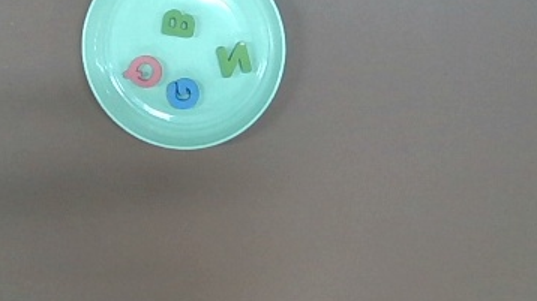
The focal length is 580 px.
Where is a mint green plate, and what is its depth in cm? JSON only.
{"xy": [185, 44], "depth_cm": 58.6}
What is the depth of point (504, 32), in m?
0.574
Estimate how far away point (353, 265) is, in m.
0.629
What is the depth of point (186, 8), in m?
0.579
